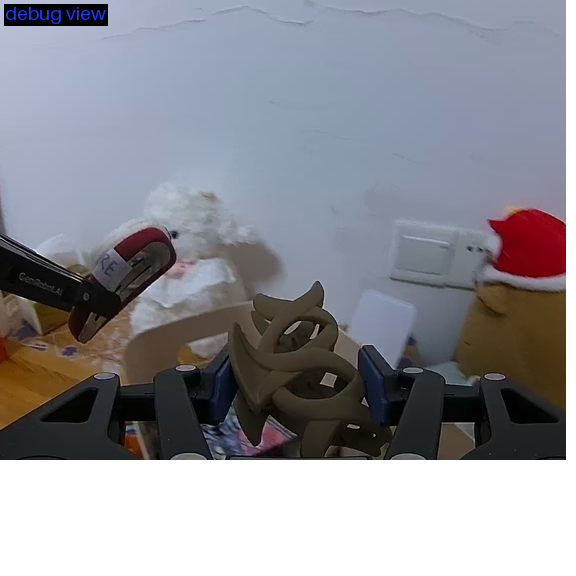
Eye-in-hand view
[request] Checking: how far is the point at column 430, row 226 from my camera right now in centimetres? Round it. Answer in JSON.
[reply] {"answer_cm": 49}
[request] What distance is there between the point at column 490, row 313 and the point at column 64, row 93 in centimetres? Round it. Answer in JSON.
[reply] {"answer_cm": 72}
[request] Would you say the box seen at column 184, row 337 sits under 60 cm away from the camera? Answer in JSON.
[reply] {"answer": true}
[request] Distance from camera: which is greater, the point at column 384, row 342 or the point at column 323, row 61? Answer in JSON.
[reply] {"answer": "point at column 323, row 61"}
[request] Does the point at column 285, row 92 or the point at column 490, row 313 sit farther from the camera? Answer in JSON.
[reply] {"answer": "point at column 285, row 92"}
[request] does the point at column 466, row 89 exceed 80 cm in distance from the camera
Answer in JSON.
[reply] {"answer": false}
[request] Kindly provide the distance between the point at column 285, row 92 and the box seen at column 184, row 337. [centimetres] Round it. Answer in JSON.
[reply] {"answer_cm": 33}
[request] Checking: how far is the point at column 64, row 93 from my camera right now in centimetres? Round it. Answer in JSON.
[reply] {"answer_cm": 53}
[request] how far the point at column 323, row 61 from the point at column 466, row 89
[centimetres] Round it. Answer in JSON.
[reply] {"answer_cm": 19}
